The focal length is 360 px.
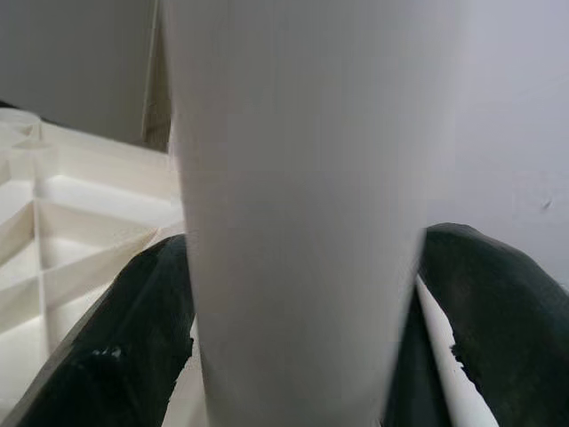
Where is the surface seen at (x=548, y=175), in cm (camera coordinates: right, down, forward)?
(34.1, -4.3, 46.4)

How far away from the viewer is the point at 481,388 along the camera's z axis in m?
0.065

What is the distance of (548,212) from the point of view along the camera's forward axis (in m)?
0.480

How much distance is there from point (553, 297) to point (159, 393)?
6.8 centimetres

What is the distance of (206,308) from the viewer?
0.067 metres

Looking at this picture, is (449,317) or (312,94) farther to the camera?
(449,317)

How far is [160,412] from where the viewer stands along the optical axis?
2.40 inches

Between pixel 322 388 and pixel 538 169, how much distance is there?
0.519m

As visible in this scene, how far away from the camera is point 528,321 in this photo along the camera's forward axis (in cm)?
6.4

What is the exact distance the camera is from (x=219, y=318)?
0.065 metres

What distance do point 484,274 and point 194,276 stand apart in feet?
0.182

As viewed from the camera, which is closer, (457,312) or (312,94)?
(312,94)

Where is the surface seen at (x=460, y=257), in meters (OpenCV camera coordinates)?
(0.036, 0.010, 0.075)

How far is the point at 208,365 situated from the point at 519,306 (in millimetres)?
61

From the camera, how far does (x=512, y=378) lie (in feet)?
0.202

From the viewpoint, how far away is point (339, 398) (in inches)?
2.55

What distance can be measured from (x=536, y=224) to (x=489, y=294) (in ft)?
1.697

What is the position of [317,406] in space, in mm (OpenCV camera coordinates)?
(6, 35, 64)

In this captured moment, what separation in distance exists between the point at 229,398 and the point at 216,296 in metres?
0.022

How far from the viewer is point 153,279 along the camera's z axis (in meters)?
0.069
